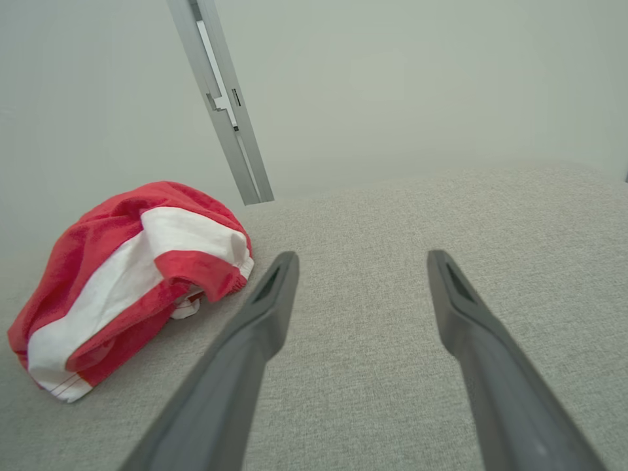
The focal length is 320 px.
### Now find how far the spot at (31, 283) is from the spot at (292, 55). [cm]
about 56.2cm

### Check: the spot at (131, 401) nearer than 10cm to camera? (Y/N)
N

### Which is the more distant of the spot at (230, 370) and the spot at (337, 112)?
the spot at (337, 112)

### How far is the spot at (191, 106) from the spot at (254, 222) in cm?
about 42.0cm

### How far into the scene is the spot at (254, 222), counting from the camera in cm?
about 42.7cm

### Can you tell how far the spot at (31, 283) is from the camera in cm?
about 41.7cm

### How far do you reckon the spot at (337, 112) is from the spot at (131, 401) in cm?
about 62.7cm

